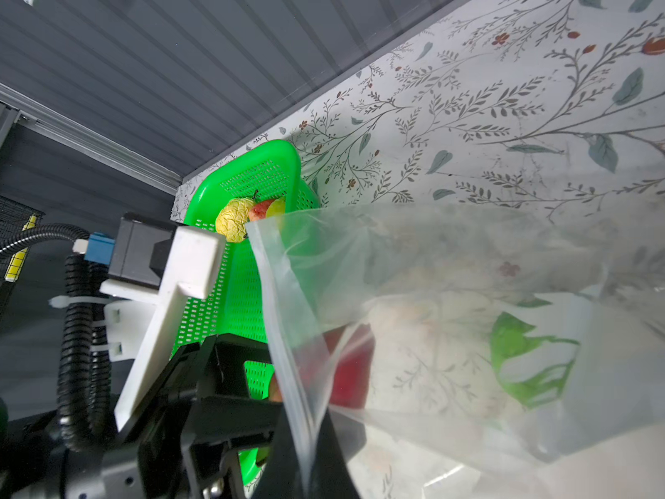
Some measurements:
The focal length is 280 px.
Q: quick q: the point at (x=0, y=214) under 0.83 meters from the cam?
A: yes
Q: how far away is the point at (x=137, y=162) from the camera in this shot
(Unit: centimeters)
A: It's 73 centimeters away.
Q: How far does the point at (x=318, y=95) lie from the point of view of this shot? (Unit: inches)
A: Roughly 20 inches.
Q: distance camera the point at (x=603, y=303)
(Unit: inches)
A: Estimated at 9 inches.
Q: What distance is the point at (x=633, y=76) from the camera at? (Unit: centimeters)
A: 25 centimeters.
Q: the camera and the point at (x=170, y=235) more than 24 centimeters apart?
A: no
